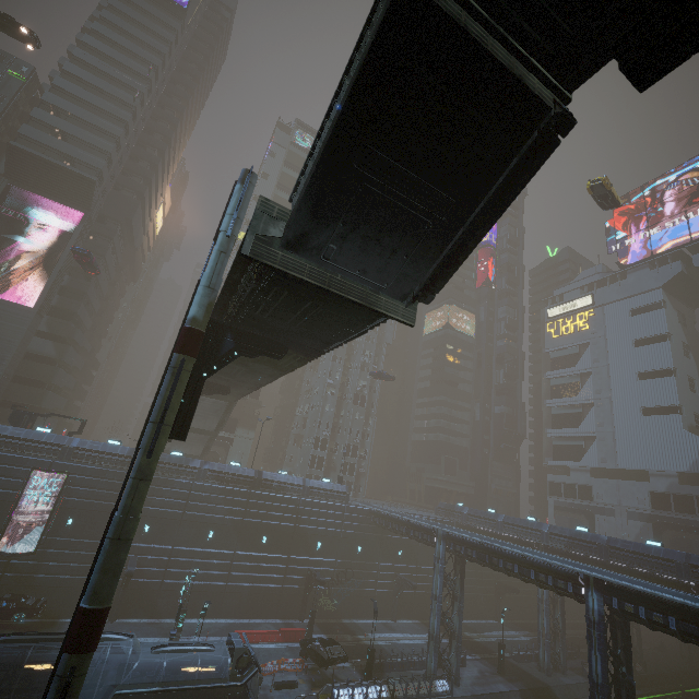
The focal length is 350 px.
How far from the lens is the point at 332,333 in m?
13.9

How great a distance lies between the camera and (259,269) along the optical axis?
1079cm

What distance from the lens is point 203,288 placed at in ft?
45.1

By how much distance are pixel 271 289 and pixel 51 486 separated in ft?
111

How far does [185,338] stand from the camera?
13000mm

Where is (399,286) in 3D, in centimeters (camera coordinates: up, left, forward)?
(190, -151, 1060)

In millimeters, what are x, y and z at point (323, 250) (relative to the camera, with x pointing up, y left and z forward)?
(2709, 703, 9578)

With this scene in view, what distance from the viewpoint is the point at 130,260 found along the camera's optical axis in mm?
65188

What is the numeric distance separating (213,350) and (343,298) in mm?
6870

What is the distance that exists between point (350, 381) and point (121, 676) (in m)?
49.3

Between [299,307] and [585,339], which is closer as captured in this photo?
[299,307]

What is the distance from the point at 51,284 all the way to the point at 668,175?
3970 inches

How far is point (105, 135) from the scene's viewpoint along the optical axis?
4762cm

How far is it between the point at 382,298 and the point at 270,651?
34.8 m

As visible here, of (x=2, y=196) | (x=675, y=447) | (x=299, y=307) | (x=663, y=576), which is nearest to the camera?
(x=299, y=307)

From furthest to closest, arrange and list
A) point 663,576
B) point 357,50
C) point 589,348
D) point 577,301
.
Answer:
point 577,301, point 589,348, point 663,576, point 357,50

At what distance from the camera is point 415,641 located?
3766cm

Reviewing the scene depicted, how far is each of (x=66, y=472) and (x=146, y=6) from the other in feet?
228

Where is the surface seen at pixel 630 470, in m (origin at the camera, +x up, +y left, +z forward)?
(-19.26, -44.89, 55.78)

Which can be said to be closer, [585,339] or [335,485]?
[335,485]

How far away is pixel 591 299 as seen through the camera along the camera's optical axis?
6944cm

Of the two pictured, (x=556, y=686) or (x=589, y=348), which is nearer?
(x=556, y=686)

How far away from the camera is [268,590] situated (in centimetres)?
3694
